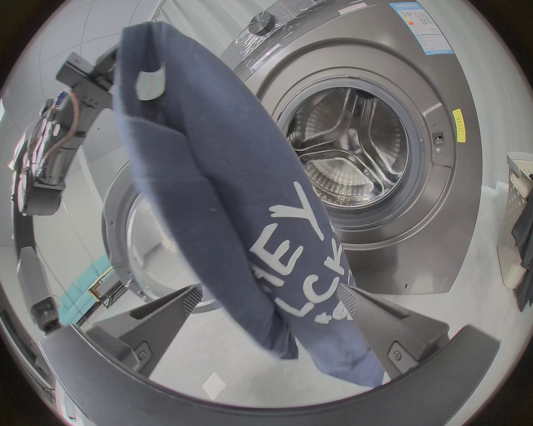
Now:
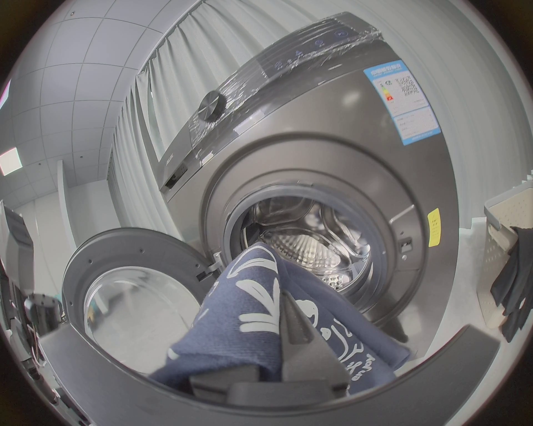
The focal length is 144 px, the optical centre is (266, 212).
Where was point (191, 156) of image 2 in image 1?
[242, 66]
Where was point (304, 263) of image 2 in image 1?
[338, 188]
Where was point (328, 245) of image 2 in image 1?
[364, 171]
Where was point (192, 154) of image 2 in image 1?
[243, 64]
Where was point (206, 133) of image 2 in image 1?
[258, 44]
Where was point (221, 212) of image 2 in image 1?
[270, 114]
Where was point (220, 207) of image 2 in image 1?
[270, 109]
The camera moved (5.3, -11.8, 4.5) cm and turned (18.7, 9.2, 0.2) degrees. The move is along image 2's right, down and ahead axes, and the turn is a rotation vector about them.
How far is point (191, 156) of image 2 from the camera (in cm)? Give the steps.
In image 1: (242, 66)
Lens distortion: too large to triangulate
Depth by eye: about 26.5 cm
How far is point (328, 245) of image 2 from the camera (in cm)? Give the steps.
In image 1: (364, 171)
Lens distortion: too large to triangulate
Depth by eye: about 50.9 cm
